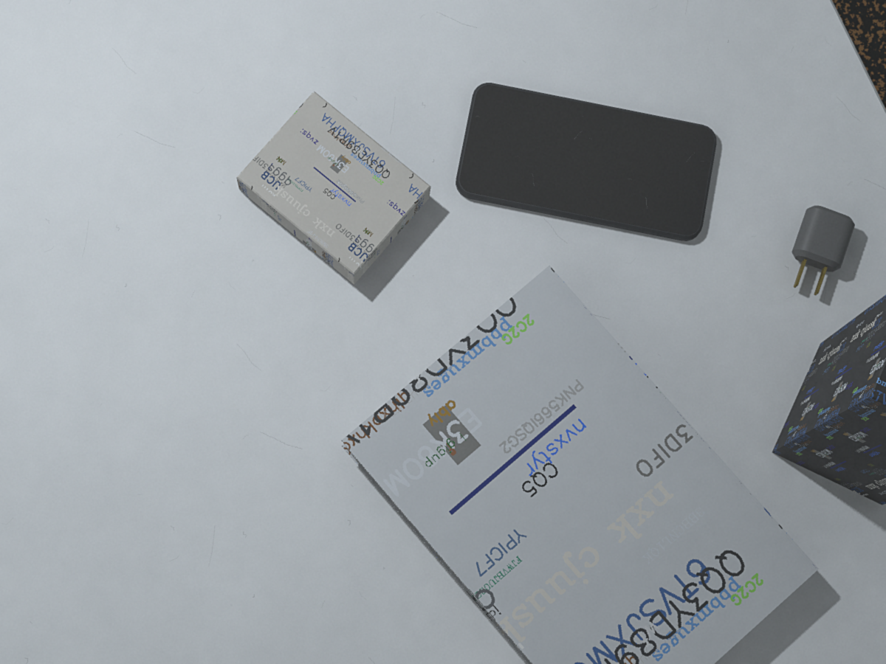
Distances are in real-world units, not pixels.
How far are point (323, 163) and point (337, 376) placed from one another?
0.122 metres

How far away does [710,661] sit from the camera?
100.6 centimetres

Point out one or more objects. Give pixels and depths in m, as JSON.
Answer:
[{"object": "charger", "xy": [822, 241], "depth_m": 1.061}, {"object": "book", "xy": [576, 494], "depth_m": 1.020}]

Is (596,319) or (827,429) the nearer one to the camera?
(827,429)

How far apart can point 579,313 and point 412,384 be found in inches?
4.09

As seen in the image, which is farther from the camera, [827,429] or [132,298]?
[132,298]

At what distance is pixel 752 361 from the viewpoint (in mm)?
1064

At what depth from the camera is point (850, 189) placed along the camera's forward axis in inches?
42.79

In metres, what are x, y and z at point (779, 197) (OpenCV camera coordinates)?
(0.199, -0.080, 1.084)

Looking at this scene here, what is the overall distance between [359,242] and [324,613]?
8.26 inches

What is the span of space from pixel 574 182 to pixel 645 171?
0.141 ft

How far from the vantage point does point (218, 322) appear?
1.054 meters

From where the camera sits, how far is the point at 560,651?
1.003 metres

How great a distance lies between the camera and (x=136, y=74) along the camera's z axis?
108.0 cm

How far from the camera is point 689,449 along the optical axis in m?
1.028

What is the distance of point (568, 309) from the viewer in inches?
40.95

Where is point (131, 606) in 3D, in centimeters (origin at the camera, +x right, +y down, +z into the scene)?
(-17.4, 15.3, 102.1)
